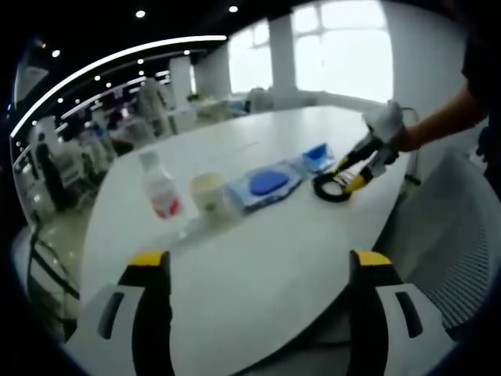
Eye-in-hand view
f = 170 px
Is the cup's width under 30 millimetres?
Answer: No
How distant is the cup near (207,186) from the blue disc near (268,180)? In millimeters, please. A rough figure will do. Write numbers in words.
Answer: One hundred seventy millimetres
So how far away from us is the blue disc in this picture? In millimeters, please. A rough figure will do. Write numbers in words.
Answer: Four hundred twenty-two millimetres
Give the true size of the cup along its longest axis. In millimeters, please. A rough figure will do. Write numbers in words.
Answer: Ninety-two millimetres
